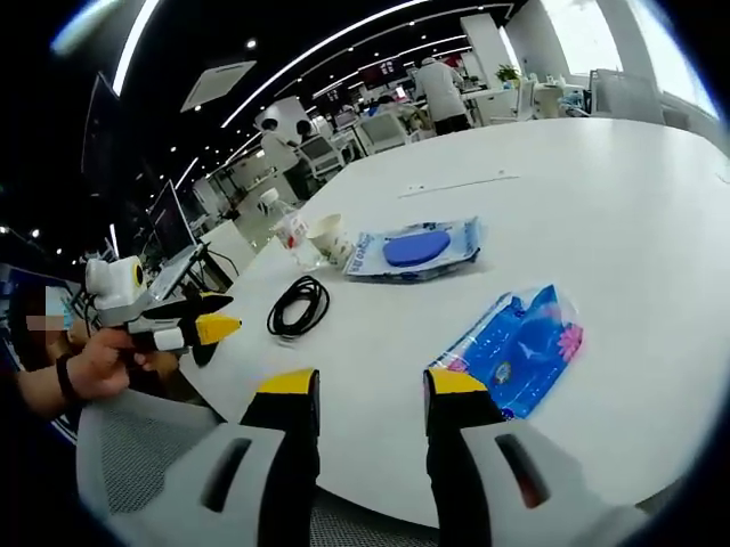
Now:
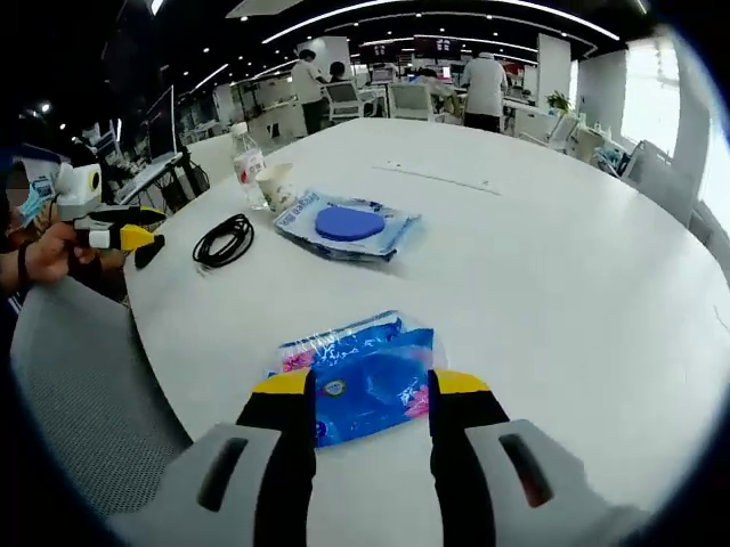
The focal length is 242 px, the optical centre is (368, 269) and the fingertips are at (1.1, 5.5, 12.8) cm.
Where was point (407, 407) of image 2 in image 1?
[561, 354]
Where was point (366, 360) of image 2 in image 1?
[518, 333]
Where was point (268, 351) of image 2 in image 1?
[414, 379]
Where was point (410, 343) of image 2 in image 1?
[539, 305]
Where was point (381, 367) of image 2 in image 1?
[530, 333]
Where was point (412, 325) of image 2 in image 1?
[529, 294]
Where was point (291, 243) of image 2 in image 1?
[370, 284]
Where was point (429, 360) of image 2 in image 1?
[557, 312]
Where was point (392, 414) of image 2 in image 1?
[555, 365]
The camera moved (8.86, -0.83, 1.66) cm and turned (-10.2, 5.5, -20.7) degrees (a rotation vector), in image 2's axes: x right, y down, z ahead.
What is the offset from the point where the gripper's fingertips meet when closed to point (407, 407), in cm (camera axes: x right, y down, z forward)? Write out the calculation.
In image 1: (561, 354)
Lens distortion: too large to triangulate
Estimated depth ~ 16.0 cm
Right of the camera ~ 2.9 cm
Down from the camera ~ 10.4 cm
Offset = (right, down, depth) - fingertips = (2.9, 10.4, 16.0) - (1.1, 5.5, 12.8) = (1.8, 4.9, 3.2) cm
Would the fingertips close on that exact spot? no
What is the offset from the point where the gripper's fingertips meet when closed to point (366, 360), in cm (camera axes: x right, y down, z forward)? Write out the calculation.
In image 1: (518, 333)
Lens distortion: too large to triangulate
Estimated depth ~ 17.7 cm
Right of the camera ~ -0.2 cm
Down from the camera ~ 7.0 cm
Offset = (right, down, depth) - fingertips = (-0.2, 7.0, 17.7) - (1.1, 5.5, 12.8) = (-1.3, 1.5, 4.9) cm
Would the fingertips close on that exact spot? no
